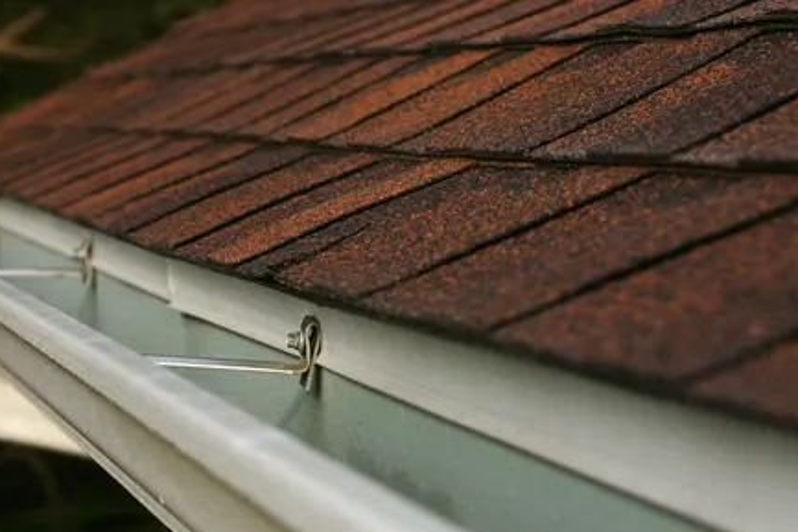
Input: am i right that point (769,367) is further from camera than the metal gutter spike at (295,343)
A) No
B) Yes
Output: A) No
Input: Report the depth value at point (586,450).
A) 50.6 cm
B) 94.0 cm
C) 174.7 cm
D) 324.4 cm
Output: B) 94.0 cm
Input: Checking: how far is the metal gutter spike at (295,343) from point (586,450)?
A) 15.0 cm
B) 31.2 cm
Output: B) 31.2 cm
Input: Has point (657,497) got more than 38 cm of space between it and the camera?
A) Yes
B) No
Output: A) Yes
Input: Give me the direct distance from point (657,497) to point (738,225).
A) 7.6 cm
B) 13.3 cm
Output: B) 13.3 cm
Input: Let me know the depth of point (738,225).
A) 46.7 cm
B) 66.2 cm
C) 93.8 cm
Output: C) 93.8 cm
